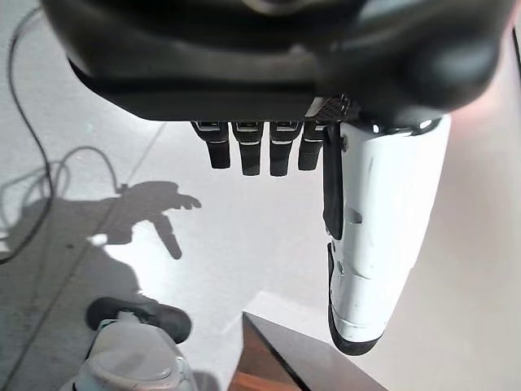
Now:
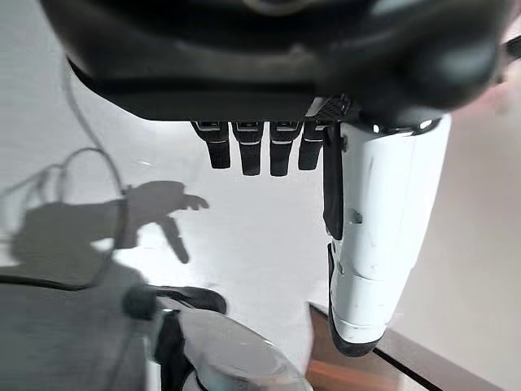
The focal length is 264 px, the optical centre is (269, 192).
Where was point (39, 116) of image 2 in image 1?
out of view
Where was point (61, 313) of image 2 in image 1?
out of view
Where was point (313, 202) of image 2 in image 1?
[261, 211]
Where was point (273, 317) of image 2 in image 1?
[203, 326]
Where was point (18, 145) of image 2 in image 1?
out of view
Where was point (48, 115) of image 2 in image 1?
out of view
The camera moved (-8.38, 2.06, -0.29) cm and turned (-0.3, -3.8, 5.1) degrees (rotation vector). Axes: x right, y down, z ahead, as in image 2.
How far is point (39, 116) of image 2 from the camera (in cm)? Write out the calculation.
Same point in image 1: out of view, so can't triangulate
Depth ≈ 46.9 cm
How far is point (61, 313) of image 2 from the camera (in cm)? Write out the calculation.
Same point in image 1: out of view, so can't triangulate
Depth ≈ 42.7 cm
